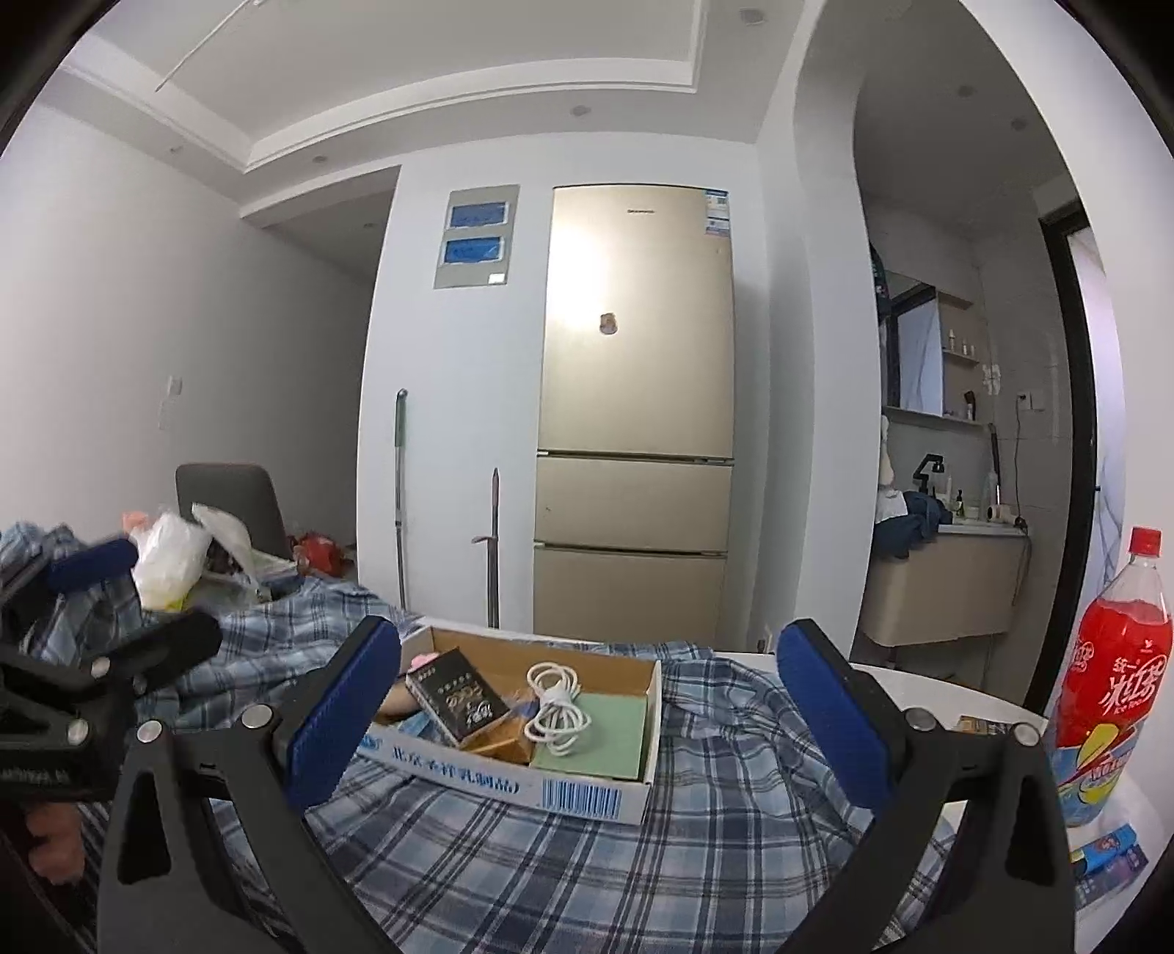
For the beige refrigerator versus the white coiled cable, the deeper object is the beige refrigerator.
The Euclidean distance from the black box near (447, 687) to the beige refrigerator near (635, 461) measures 932 mm.
